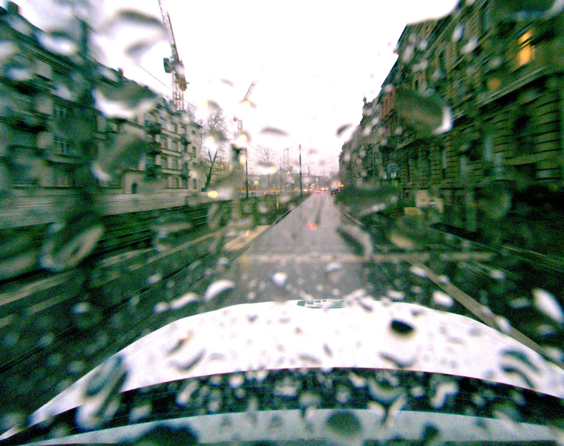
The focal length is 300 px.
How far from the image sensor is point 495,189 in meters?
16.4

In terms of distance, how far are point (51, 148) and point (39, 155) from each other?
1.74 meters

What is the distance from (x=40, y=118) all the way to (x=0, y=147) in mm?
4408

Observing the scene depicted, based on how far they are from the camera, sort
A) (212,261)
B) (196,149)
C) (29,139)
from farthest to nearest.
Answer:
(196,149) → (29,139) → (212,261)

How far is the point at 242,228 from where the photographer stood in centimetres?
1086

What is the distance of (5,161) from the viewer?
2608cm

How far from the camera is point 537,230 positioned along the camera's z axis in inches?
352

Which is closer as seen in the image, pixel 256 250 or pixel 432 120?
pixel 256 250

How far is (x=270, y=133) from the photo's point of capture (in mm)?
19530

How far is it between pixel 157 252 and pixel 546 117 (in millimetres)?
16148

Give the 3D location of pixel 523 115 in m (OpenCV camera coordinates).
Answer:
(12.23, -5.29, 13.15)

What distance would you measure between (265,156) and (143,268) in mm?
16162

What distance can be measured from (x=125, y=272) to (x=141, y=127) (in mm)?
44781

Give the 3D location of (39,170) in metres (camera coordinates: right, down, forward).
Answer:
(-21.47, -4.81, 29.05)

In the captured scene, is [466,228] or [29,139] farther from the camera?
[29,139]

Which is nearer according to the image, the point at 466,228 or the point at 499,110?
the point at 466,228

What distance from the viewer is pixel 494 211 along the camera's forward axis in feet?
50.2

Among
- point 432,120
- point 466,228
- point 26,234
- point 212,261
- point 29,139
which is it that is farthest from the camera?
point 29,139

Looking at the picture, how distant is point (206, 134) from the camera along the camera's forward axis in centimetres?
6583

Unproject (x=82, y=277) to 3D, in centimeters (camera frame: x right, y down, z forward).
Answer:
(-214, 56, 362)

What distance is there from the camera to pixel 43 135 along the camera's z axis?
95.2ft

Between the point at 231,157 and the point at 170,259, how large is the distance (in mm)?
5747

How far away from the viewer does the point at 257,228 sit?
1219 cm
